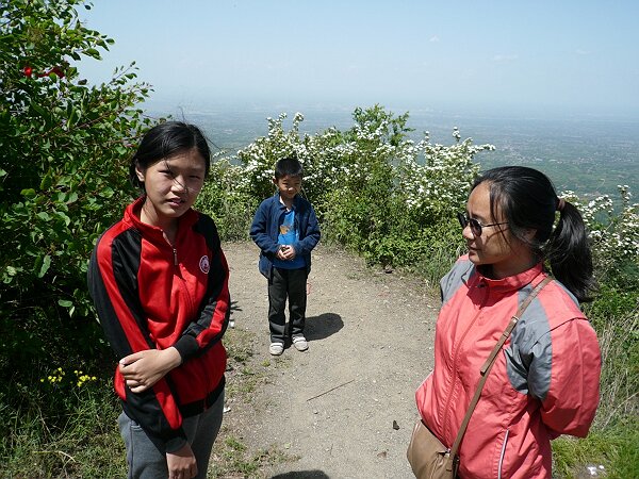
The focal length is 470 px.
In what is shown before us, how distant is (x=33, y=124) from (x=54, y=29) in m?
0.70

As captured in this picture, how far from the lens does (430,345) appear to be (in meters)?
5.13

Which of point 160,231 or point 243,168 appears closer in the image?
point 160,231

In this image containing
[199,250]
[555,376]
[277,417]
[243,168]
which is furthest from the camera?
[243,168]

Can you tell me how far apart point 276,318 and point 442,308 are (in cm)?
284

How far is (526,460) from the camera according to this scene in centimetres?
169

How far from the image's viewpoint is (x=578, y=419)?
5.31 ft

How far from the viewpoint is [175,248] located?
1.78m

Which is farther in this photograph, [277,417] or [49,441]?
[277,417]

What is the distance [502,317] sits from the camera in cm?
170

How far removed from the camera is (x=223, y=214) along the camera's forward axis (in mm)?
8711

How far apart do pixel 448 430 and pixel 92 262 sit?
1483 mm

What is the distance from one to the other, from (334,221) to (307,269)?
392 cm

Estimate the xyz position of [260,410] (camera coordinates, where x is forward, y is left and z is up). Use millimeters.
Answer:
(3883, 493, -1427)

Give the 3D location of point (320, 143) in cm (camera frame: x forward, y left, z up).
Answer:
(981, -1, 203)

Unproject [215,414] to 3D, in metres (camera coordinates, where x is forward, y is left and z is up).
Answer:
(1.98, 0.44, -0.74)

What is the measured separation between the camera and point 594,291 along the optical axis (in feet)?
5.95

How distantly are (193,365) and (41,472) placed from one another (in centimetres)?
180

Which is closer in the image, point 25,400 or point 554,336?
point 554,336

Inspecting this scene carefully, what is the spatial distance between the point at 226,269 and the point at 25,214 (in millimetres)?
1181

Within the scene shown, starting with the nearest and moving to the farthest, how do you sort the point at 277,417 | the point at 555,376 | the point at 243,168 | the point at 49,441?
the point at 555,376
the point at 49,441
the point at 277,417
the point at 243,168

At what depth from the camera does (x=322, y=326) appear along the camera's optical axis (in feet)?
17.7

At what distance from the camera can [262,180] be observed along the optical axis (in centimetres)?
938
